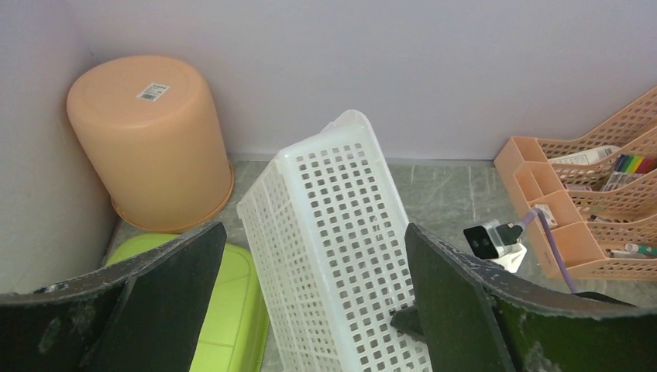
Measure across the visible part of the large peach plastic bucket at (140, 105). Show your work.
Real size: about 21.3 cm
Edge pixels: (96, 170), (215, 111)
Apparent size = sqrt((215 - 96)^2 + (170 - 111)^2) = 133 px
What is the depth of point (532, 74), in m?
0.67
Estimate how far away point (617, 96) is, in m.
0.73
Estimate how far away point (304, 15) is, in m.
0.55
